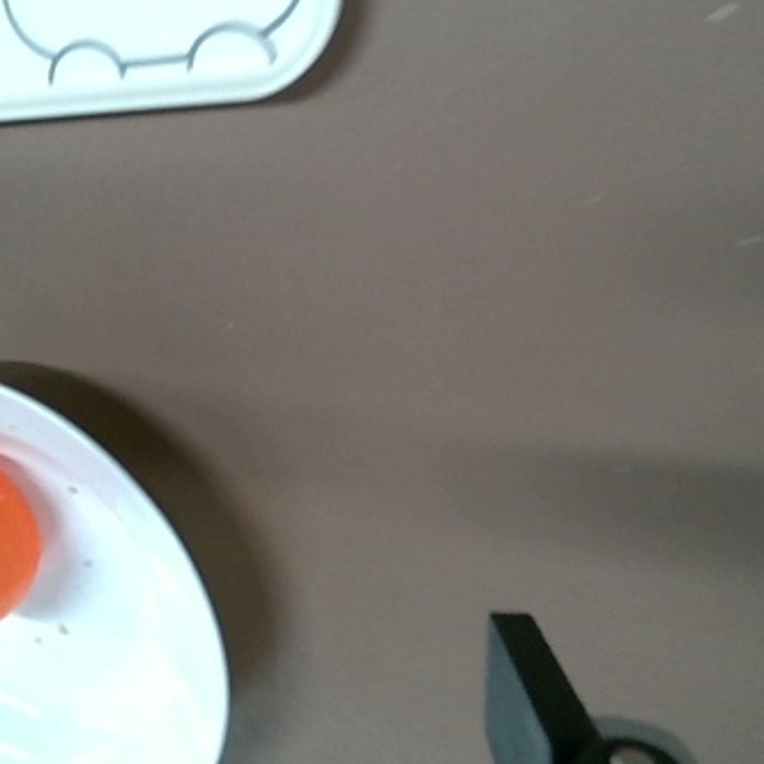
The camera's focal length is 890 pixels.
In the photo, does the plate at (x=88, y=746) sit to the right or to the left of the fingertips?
Left

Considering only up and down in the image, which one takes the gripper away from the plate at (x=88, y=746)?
Up

